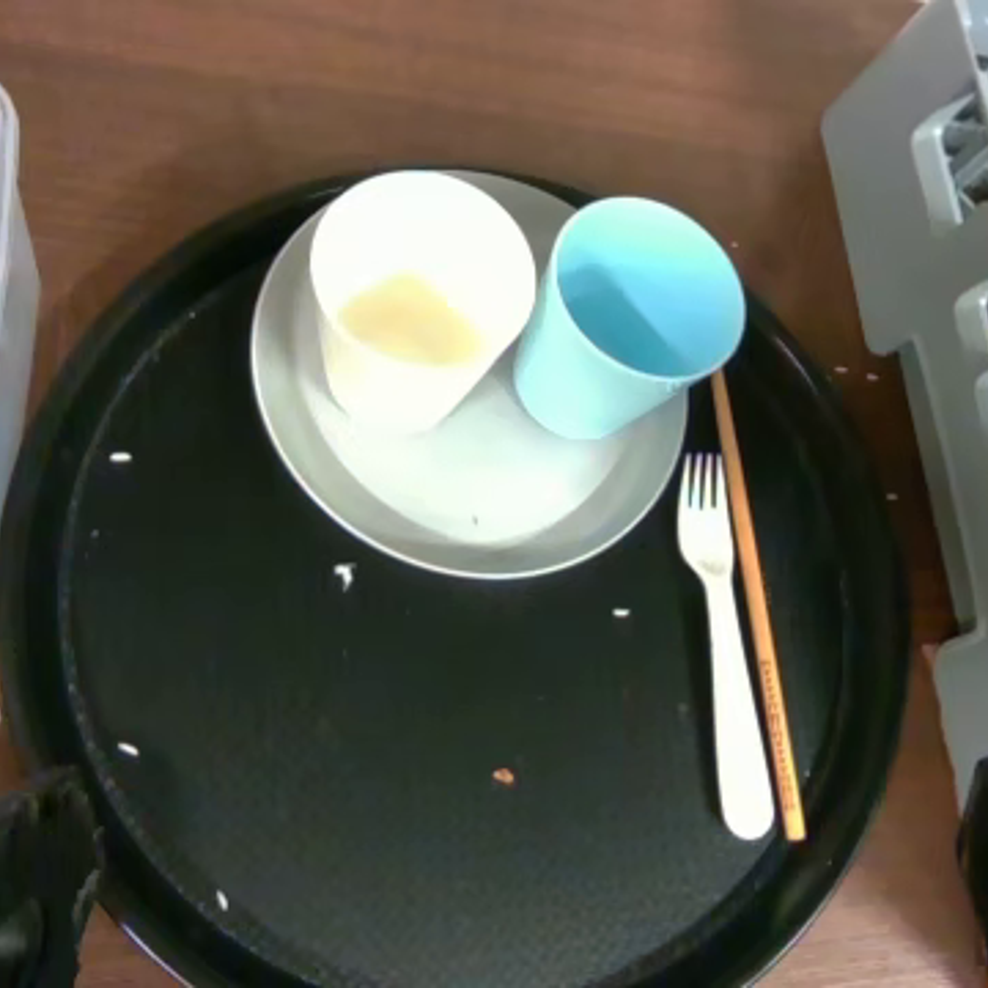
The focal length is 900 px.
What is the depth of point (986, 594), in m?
0.396
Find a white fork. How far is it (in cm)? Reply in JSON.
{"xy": [703, 522], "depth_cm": 39.7}
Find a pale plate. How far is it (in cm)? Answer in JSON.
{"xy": [489, 498], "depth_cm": 37.4}
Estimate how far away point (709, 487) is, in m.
0.403
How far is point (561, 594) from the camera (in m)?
0.372
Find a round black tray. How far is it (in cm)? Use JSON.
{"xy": [391, 758], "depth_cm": 33.2}
